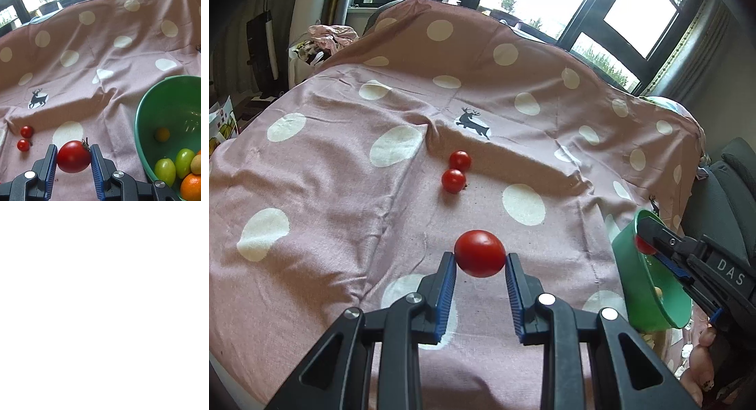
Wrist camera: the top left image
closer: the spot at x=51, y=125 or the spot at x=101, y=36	The spot at x=51, y=125
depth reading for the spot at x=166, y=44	42.9 cm
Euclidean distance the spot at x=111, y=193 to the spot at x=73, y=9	60.6 cm
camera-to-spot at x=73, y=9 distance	48.1 cm
